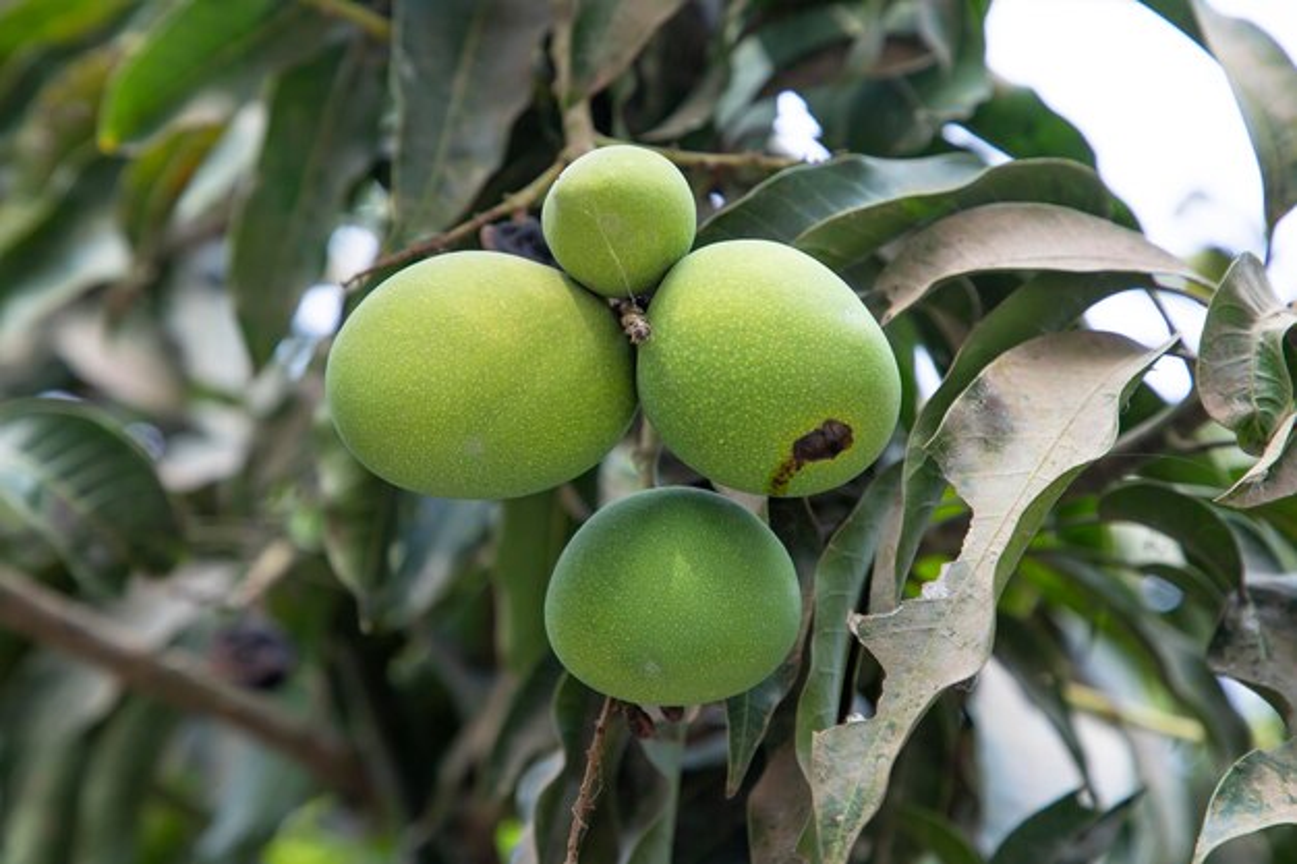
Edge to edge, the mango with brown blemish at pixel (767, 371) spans 76 mm.
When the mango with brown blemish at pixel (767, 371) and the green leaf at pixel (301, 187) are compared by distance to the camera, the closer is the mango with brown blemish.
